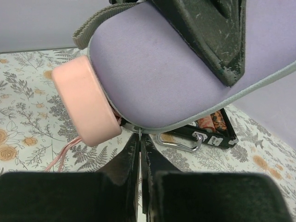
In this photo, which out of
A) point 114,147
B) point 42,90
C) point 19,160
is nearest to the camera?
point 19,160

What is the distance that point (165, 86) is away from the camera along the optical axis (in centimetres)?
10.9

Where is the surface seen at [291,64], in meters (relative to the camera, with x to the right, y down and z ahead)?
(0.086, -0.028, 0.123)

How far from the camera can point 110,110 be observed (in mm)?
112

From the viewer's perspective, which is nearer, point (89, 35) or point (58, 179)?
point (58, 179)

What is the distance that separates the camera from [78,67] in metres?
0.110

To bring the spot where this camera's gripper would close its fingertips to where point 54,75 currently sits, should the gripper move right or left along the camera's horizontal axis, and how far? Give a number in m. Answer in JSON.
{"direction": "left", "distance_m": 0.046}

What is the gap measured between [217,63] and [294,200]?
49.6cm

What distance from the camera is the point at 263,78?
0.121 m

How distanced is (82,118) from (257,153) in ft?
1.773

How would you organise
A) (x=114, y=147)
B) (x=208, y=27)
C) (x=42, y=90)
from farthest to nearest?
(x=42, y=90), (x=114, y=147), (x=208, y=27)

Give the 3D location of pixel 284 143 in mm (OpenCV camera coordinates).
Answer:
(415, 98, 618)

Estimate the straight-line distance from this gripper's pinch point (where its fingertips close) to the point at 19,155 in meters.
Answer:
0.260

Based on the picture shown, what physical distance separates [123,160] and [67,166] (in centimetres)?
27.2

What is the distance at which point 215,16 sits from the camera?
0.343 feet

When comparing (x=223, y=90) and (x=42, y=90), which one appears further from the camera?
(x=42, y=90)

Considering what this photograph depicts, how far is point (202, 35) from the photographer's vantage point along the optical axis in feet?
0.335

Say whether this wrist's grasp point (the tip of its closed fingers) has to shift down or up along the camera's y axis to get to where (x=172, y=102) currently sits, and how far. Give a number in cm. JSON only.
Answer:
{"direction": "up", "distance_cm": 2.5}

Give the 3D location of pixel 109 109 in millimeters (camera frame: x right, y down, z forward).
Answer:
(-22, -1, 112)

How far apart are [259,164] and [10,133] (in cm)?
54.6

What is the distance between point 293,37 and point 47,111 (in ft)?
1.319

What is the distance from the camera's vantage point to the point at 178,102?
11.2 centimetres

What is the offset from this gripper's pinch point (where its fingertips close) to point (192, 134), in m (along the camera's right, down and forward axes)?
(0.105, 0.034, 0.304)

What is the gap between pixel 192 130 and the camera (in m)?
0.448

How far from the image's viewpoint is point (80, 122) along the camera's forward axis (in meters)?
0.111

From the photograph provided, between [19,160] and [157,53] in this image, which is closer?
[157,53]

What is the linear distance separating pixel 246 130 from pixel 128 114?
0.579 m
